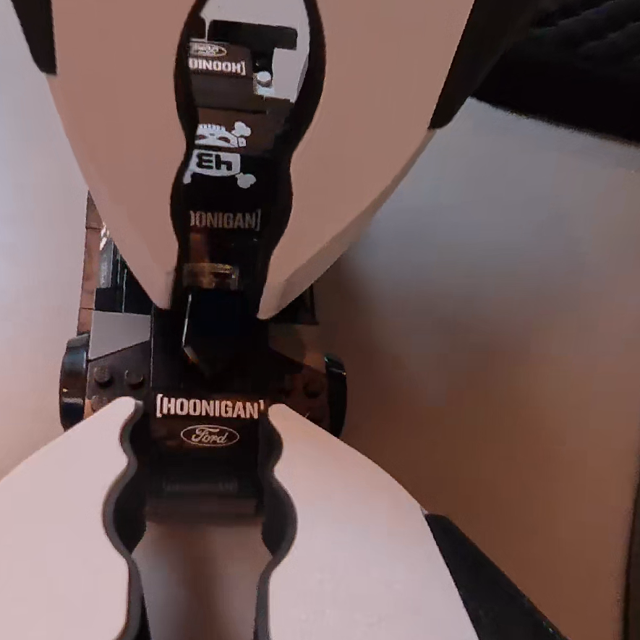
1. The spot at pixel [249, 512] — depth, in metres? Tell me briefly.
From the viewpoint of this photo, the spot at pixel [249, 512] is 0.160 metres away.
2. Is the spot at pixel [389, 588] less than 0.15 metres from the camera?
yes
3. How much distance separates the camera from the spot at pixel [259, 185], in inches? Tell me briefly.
In camera coordinates, the spot at pixel [259, 185] has a depth of 6.8 inches.
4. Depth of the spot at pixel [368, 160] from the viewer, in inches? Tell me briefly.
In this image, the depth of the spot at pixel [368, 160] is roughly 4.8 inches.
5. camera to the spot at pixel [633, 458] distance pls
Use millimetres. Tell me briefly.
From where the picture was taken, the spot at pixel [633, 458] is about 215 millimetres away.
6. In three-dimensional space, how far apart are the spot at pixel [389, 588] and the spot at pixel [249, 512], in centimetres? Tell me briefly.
Between the spot at pixel [389, 588] and the spot at pixel [249, 512], the distance is 9.0 centimetres.
